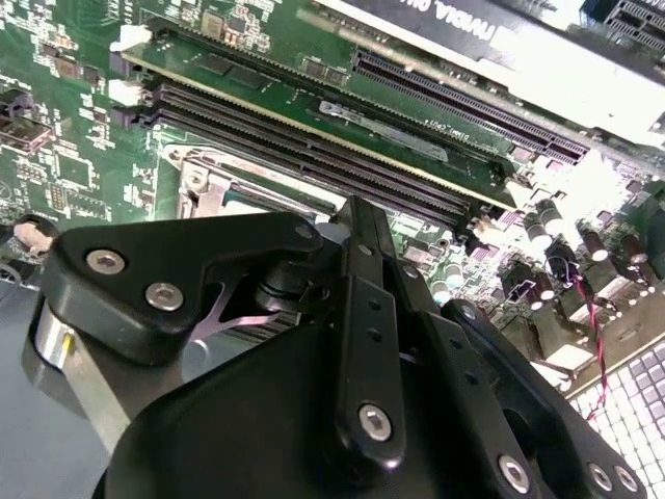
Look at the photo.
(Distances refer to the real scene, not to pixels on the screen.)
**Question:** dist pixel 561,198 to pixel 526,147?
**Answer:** 3 cm

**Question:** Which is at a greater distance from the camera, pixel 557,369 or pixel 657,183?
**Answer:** pixel 557,369

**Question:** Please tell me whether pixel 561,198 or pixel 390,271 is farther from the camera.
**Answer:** pixel 561,198

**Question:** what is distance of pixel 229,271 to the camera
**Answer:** 9 cm

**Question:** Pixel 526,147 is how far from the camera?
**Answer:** 16 cm

